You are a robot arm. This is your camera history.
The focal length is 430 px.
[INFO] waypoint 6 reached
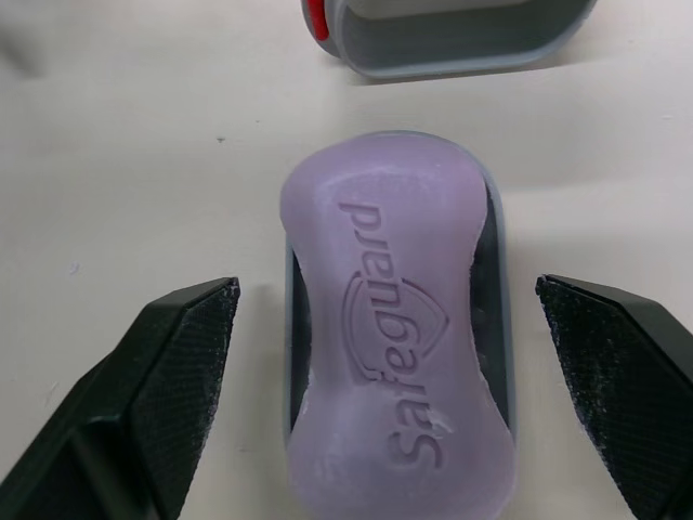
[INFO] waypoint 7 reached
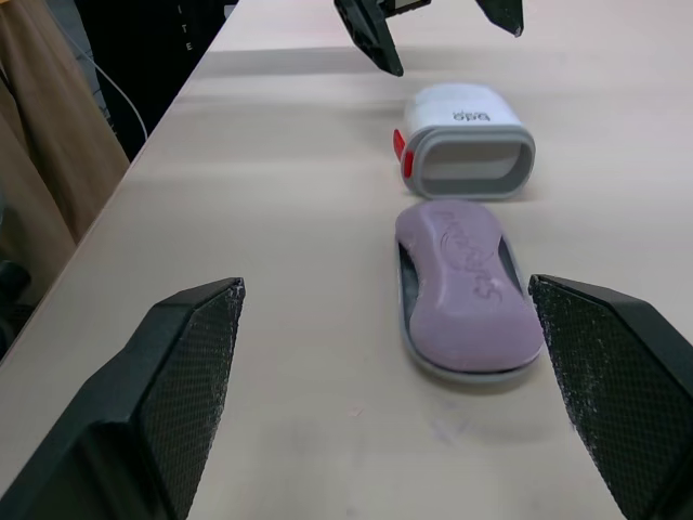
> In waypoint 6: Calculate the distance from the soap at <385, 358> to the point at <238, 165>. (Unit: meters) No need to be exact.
0.08
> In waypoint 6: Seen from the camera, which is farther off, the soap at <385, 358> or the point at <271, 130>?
point at <271, 130>
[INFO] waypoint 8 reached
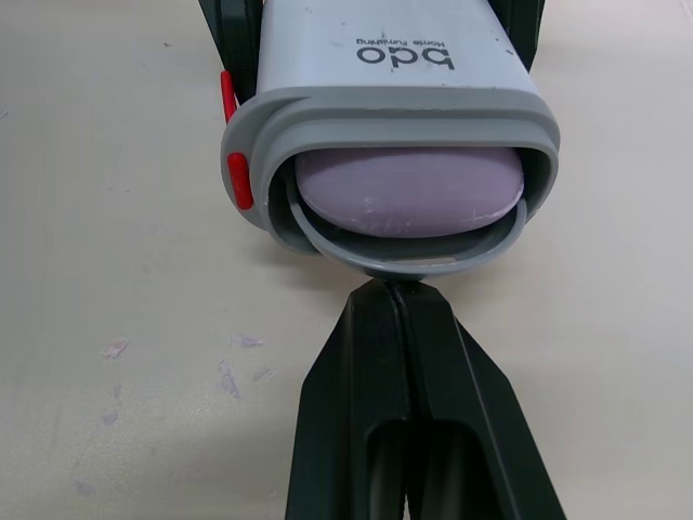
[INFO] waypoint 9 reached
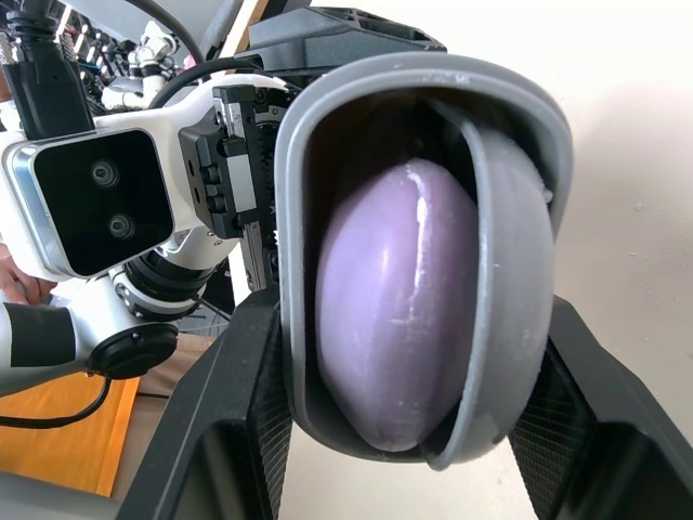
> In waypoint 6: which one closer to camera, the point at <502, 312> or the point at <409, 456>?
point at <409, 456>
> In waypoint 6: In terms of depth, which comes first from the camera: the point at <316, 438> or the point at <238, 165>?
point at <316, 438>
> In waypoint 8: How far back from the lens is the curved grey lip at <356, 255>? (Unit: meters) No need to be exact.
0.08
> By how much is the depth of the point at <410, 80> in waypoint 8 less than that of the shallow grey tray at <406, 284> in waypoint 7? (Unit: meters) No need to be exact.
0.10
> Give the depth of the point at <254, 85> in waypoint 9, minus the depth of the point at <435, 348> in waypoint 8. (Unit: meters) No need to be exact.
0.07
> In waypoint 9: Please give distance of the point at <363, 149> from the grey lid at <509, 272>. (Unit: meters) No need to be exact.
0.03
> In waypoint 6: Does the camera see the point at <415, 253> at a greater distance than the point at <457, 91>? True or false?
False
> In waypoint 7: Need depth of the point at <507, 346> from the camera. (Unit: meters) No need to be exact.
0.16
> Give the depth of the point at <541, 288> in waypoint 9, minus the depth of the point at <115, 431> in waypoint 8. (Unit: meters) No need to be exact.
-0.04
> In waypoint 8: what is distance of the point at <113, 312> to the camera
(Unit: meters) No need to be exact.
0.11
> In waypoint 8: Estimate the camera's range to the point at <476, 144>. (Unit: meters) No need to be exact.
0.08
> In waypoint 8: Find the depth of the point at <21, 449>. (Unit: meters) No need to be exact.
0.10
